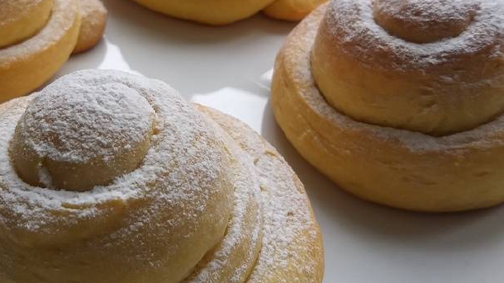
what's the real distance the spot at pixel (325, 170) to the bun center knob at (82, 134)
(in centimeters) 8.3 cm
Depth of the bun center knob at (82, 134) from the viewer? (in centimeters) 24.6 cm
Determine whether the spot at pixel (444, 216) or the spot at pixel (220, 222) is closer to the camera. the spot at pixel (220, 222)
